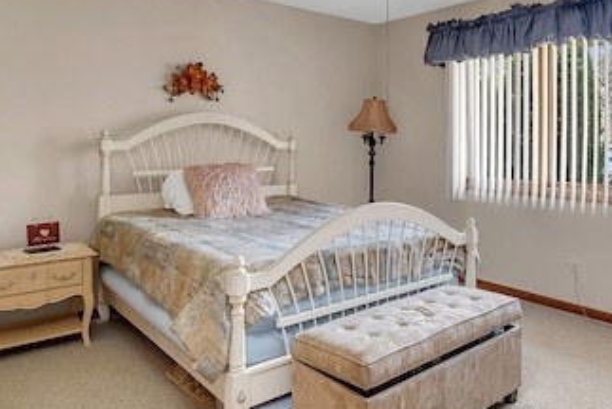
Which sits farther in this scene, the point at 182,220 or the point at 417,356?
the point at 182,220

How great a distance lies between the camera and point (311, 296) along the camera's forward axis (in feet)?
7.86

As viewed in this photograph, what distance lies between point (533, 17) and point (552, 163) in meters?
1.11

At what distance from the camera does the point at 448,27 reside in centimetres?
414

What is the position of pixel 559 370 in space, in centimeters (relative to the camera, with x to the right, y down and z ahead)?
(142, 93, 269)

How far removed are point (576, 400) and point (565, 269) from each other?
1375 mm

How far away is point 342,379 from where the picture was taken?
1947 millimetres

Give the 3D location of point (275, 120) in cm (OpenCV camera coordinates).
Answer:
(-23, -77, 470)

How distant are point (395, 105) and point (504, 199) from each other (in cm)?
164

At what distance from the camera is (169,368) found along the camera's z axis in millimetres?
3167

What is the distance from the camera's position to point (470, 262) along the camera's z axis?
9.58 feet

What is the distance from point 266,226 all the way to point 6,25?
208cm

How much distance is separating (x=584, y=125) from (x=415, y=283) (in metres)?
1.74

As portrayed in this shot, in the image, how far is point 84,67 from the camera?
3888mm

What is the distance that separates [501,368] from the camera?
2.28 meters

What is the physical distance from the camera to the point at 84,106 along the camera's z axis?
3.93 m

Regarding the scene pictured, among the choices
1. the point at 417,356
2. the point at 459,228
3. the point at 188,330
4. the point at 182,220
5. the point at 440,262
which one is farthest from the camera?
the point at 459,228

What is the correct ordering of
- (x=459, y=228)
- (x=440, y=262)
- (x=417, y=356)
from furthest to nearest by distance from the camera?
(x=459, y=228) → (x=440, y=262) → (x=417, y=356)

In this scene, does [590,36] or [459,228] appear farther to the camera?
[459,228]

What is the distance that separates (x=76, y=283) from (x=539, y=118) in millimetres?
3279

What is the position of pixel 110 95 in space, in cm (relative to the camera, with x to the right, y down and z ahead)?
(-134, -81, 400)

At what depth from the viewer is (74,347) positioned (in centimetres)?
363

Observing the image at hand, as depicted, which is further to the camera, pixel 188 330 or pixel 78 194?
pixel 78 194
